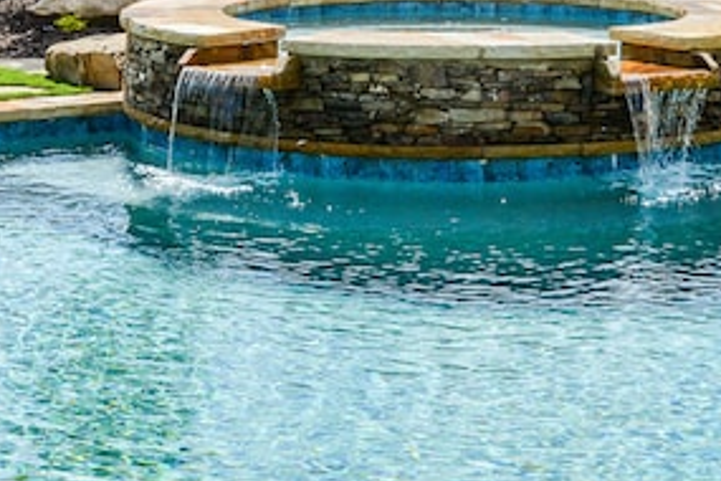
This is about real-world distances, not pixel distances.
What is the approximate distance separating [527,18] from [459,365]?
815cm

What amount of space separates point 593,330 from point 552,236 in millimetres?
1705

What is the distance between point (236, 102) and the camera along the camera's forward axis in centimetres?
1014

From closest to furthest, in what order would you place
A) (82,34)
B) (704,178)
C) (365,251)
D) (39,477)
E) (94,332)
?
(39,477) < (94,332) < (365,251) < (704,178) < (82,34)

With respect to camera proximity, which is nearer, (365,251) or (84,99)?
(365,251)

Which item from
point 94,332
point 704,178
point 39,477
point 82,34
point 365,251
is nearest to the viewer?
point 39,477

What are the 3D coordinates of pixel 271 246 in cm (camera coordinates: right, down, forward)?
(-46, 3, 829)

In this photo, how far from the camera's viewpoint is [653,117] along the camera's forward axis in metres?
9.97

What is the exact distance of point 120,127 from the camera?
11.5 meters

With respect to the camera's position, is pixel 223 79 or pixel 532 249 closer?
pixel 532 249

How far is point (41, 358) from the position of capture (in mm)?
6517

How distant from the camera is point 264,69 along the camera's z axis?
10148 mm

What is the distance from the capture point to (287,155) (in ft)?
33.1

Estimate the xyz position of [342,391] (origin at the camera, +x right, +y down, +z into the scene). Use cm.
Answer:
(-7, 57, 608)

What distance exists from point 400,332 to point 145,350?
3.54ft

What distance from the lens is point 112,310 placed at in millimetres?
7207

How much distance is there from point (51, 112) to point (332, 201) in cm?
278

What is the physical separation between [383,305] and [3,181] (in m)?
3.56

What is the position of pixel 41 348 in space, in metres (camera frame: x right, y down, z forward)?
(-1.32, 0.44, 6.65)

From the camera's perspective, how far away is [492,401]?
596cm

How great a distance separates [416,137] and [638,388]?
396 cm

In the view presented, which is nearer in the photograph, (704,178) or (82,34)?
(704,178)

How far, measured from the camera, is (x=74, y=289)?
7.50 metres
